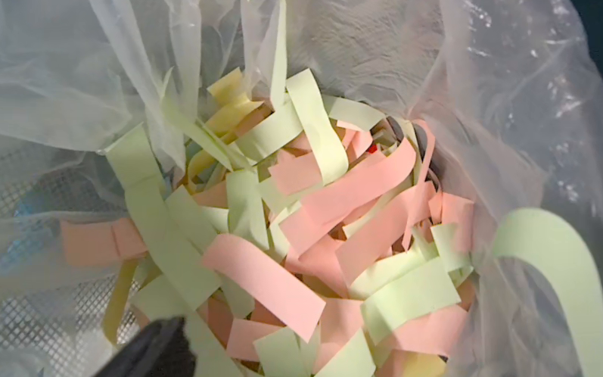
the spot at pixel (156, 91) z distance from camera: 9.5 inches
the spot at pixel (355, 325) z distance from camera: 11.1 inches
the spot at pixel (70, 282) z distance from camera: 11.0 inches
the spot at pixel (132, 27) z distance from camera: 8.2 inches
